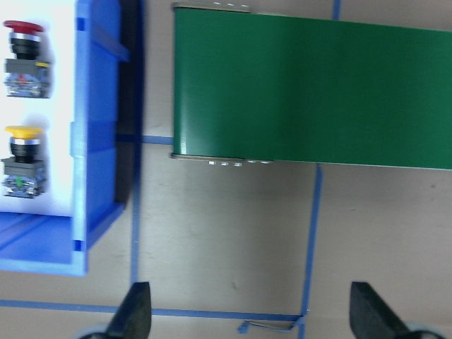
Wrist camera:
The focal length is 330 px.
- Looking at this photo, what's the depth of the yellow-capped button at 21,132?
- It's roughly 36.9 cm from the lens.
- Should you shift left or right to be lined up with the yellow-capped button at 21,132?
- My answer: left.
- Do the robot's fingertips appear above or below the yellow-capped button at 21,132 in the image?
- In the image, the robot's fingertips are below the yellow-capped button at 21,132.
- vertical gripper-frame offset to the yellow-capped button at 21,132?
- Nudge it 7.8 cm up.
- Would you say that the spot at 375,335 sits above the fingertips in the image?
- No.
